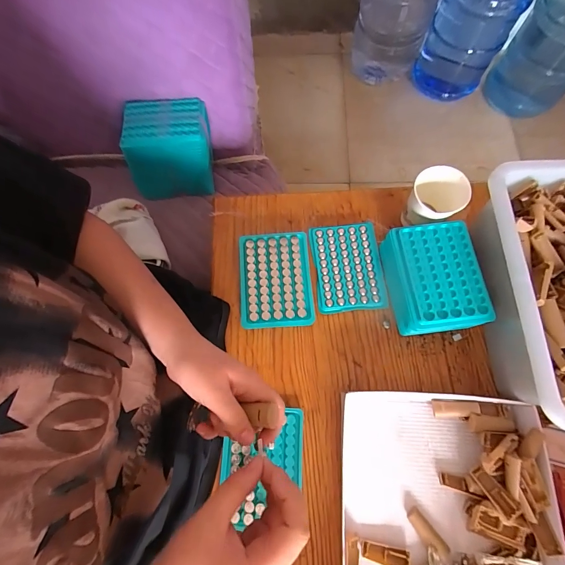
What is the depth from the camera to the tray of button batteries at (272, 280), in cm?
44.1
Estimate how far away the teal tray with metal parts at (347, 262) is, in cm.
45.0
